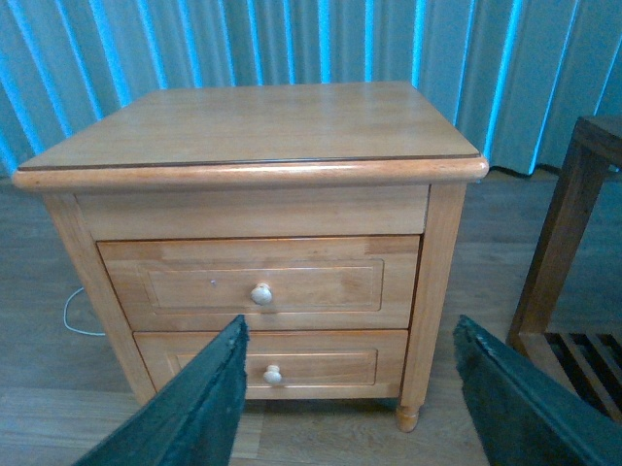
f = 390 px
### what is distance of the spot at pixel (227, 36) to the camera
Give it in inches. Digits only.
54.2

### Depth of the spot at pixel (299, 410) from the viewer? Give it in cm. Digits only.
71.6

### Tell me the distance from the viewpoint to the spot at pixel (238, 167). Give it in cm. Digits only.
38.6

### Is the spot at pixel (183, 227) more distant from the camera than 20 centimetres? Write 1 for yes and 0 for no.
1

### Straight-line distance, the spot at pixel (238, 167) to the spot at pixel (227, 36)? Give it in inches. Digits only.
47.6

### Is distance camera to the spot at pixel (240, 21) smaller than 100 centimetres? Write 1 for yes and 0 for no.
0

